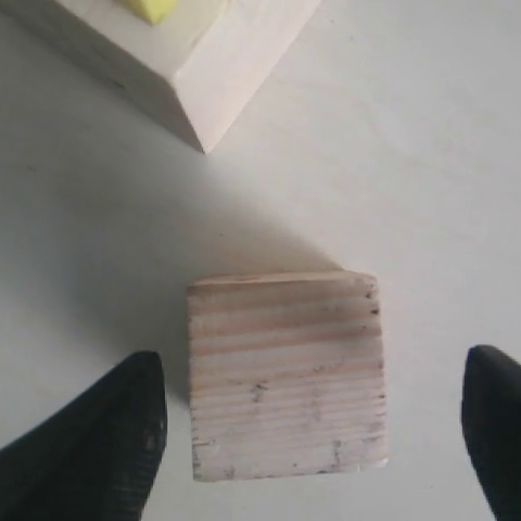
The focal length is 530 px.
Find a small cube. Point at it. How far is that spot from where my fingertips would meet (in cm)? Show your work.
Where the fingertips would meet: at (314, 389), depth ≈ 12.0 cm
Small cube: at (289, 402), depth ≈ 13.9 cm
Ahead = object depth - fingertip depth = 13.9 - 12.0 = 1.9 cm
Right of the fingertips ≈ -0.6 cm
Down from the fingertips ≈ 0.8 cm
Straight-line distance = √(ahead² + right² + down²) = √(1.9² + (-0.6)² + 0.8²) = 2.1 cm
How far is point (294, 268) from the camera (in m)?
0.19
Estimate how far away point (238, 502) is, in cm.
18.5
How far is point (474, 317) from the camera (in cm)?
19.7
